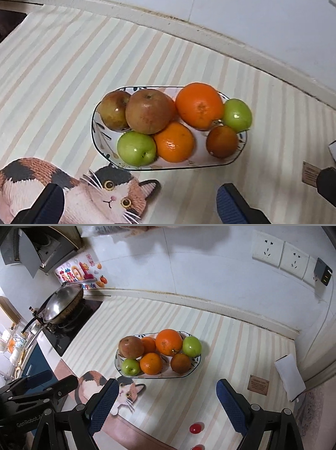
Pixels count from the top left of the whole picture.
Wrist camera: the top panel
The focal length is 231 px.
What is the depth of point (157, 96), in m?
0.311
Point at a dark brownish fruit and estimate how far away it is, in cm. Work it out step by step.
Position in the image: (221, 141)
Edges: (215, 157), (229, 127)
Apparent span = sqrt((229 - 215)^2 + (157 - 127)^2) = 33 px
Real span ≈ 5.4 cm
Distance from the camera = focal length * real span / apparent span = 231 * 5.4 / 33 = 37.8 cm
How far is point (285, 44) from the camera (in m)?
0.435
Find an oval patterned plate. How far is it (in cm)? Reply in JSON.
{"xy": [99, 143], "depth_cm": 36.8}
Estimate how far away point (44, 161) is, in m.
0.371
